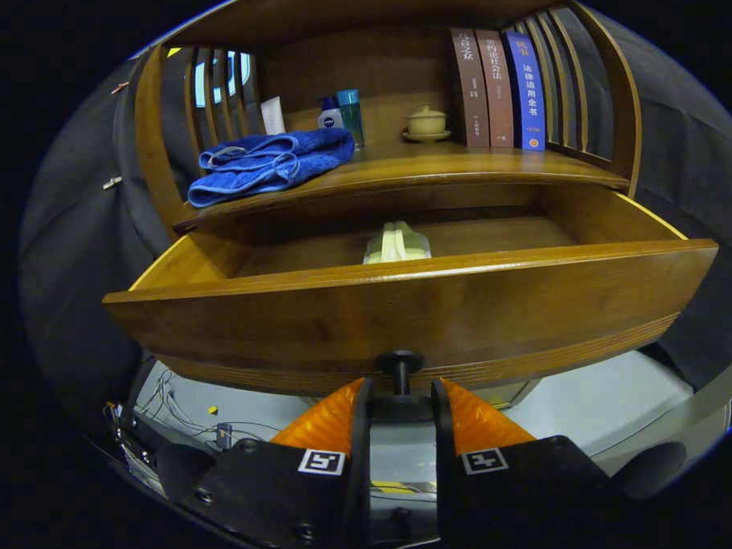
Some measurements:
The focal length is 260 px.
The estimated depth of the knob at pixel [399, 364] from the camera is 13.4 centimetres.
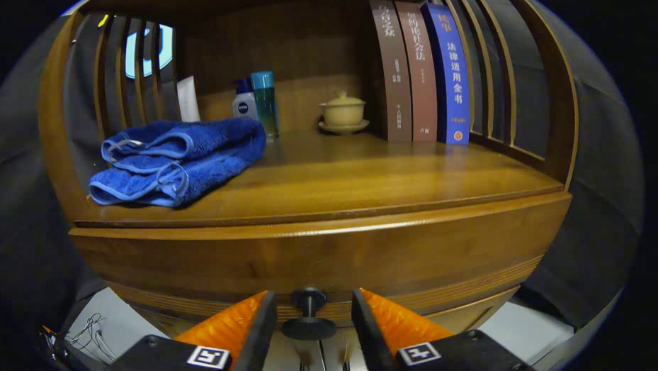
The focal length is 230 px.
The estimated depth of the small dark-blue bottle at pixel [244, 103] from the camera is 38.1 centimetres.
